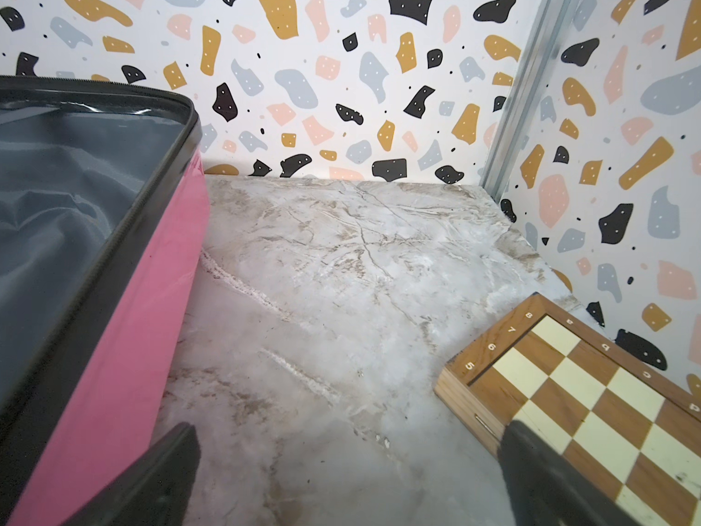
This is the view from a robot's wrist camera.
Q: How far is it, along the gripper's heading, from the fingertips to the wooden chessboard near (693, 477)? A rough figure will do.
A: 4 centimeters
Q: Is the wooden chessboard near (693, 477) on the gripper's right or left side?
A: right
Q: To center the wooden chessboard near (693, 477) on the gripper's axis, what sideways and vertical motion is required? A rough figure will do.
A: right: 18 centimeters; down: 8 centimeters
